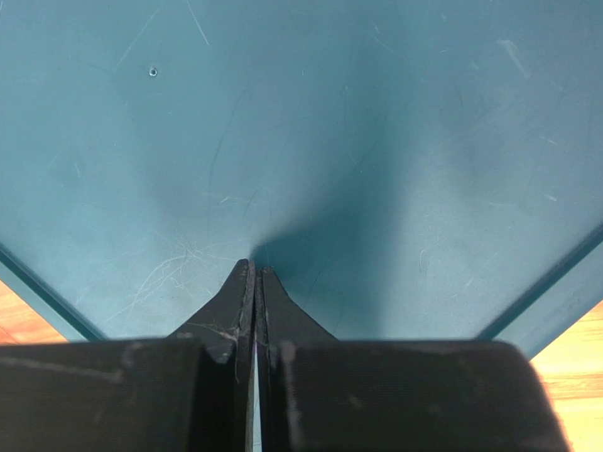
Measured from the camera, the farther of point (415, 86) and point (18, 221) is point (18, 221).
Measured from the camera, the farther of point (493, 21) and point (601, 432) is point (601, 432).
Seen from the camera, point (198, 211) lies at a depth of 148 mm.
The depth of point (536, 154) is 129 mm.
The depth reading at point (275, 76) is 136 mm.
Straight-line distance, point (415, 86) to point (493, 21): 28 mm.
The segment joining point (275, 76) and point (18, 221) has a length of 125 mm.
